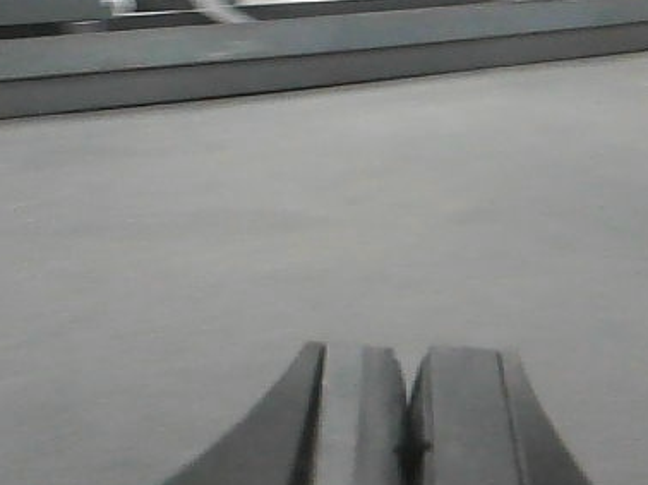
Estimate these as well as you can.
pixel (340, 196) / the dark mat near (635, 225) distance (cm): 22
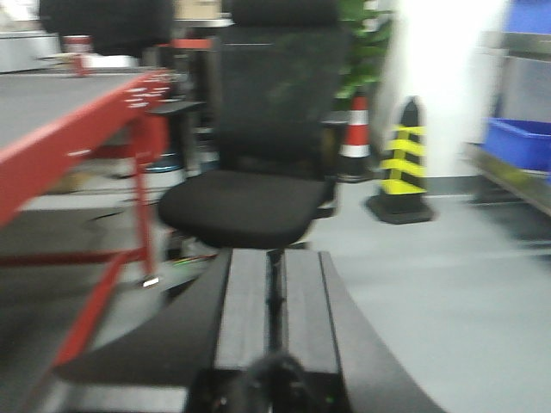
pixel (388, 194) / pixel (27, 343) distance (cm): 165
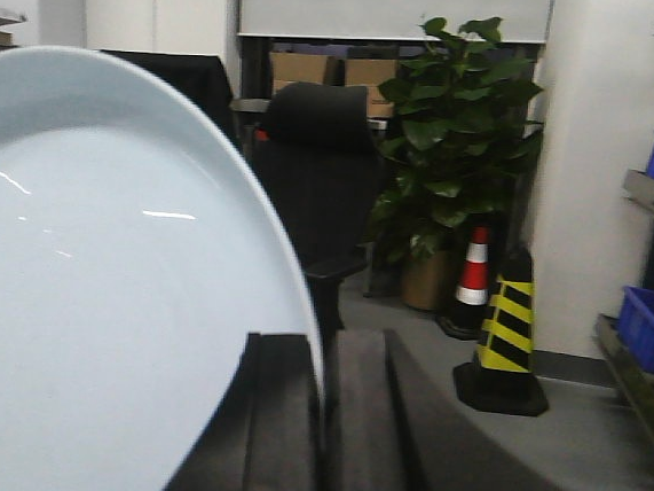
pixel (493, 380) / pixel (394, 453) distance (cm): 216
